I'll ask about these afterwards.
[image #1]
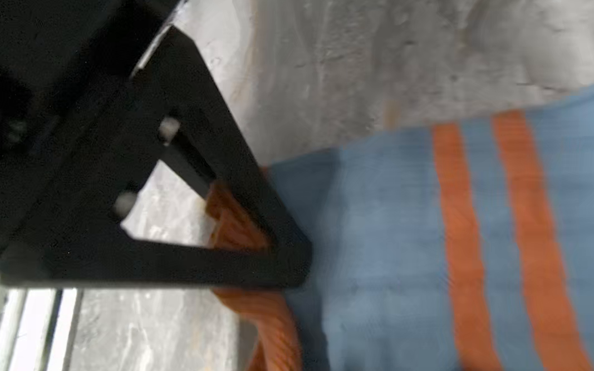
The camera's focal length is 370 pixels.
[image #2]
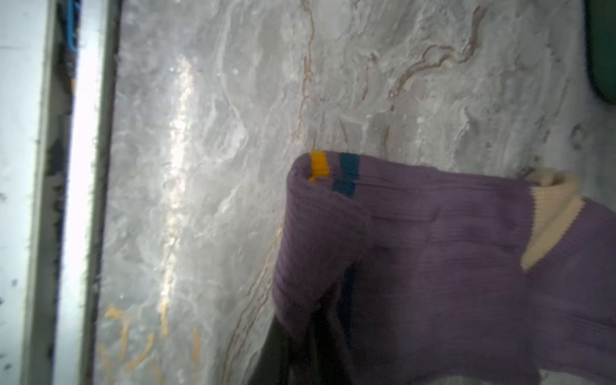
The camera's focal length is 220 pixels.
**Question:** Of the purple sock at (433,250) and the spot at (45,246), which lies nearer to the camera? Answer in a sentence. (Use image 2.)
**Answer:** The closer one is the spot at (45,246).

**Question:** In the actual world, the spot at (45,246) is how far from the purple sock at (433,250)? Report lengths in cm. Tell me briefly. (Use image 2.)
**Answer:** 16.8cm or so.

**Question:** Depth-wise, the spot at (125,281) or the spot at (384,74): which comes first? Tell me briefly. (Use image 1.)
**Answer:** Should be the spot at (125,281).

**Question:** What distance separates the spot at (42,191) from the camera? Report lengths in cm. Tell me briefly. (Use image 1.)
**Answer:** Close to 8.2cm.

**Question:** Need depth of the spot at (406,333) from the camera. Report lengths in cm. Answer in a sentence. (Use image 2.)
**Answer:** The depth is 10.8cm.

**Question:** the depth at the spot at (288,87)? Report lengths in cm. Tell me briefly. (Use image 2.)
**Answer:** 9.7cm from the camera.

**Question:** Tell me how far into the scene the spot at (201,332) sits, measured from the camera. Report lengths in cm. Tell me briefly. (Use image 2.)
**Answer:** 9.3cm, roughly.

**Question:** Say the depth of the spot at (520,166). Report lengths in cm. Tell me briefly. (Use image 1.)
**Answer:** Depth: 10.9cm.

